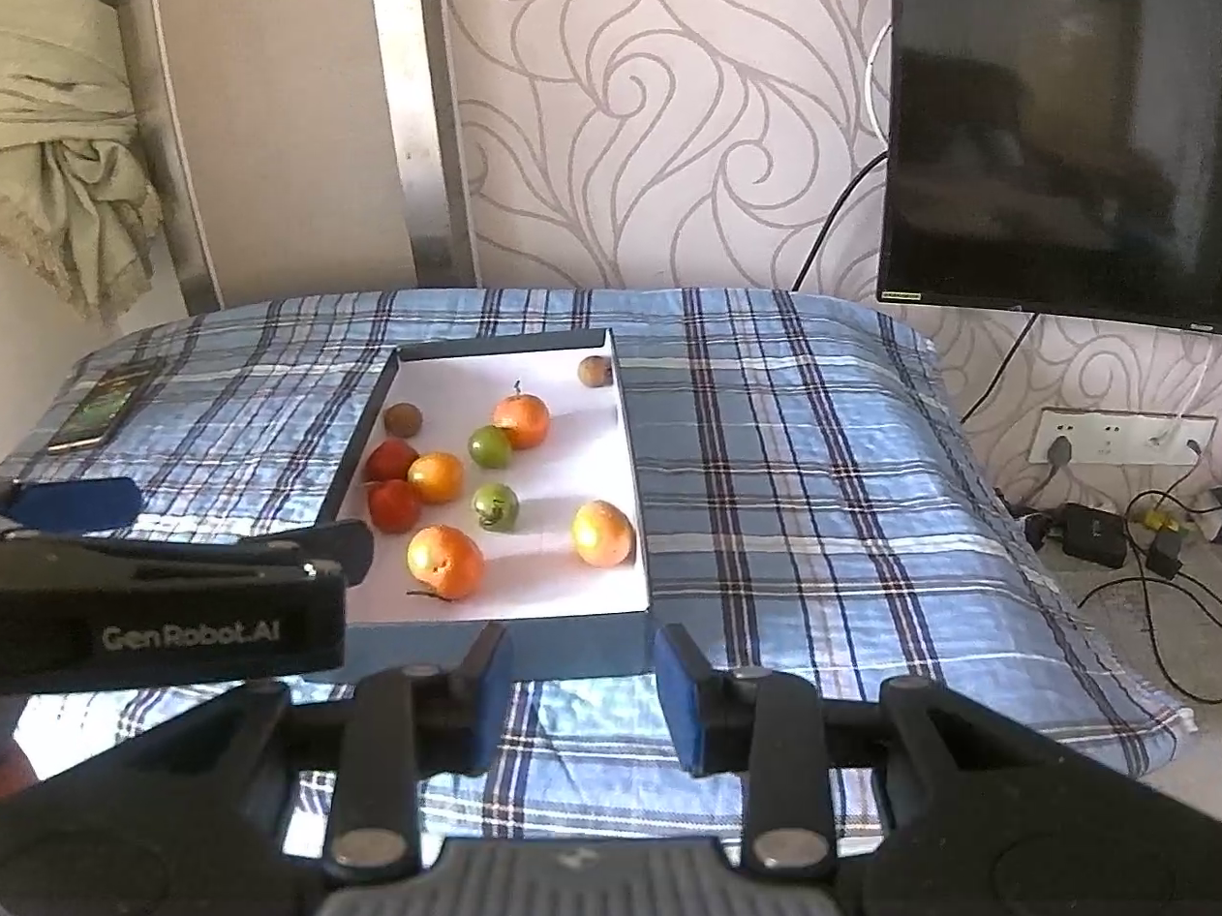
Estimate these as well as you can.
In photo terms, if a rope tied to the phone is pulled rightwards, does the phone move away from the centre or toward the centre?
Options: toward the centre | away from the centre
toward the centre
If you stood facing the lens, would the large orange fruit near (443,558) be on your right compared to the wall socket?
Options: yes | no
yes
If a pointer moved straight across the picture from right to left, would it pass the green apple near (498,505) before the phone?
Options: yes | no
yes
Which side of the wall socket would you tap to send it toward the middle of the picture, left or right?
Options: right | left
right
